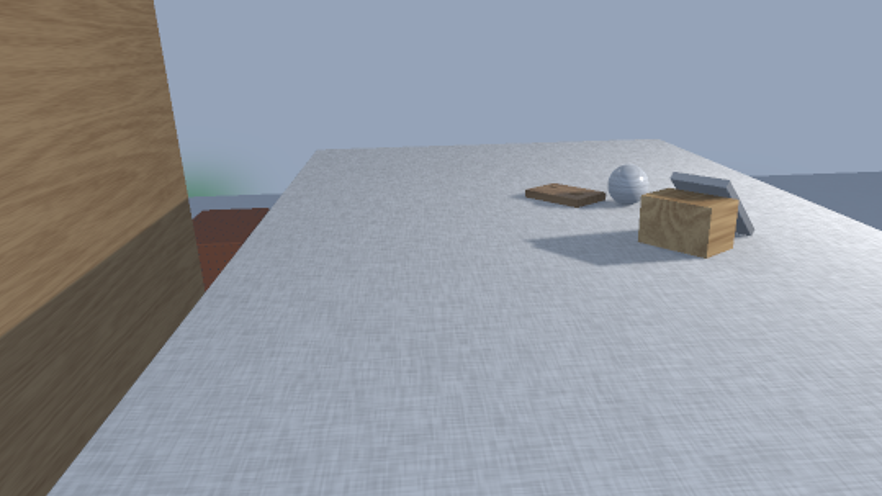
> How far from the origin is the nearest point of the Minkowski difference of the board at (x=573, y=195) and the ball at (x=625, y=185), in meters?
approx. 0.010 meters
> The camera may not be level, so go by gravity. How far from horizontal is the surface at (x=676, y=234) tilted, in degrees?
approx. 90 degrees
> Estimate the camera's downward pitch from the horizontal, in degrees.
approx. 17 degrees
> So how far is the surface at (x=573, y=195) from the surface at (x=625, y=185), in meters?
approx. 0.056 meters
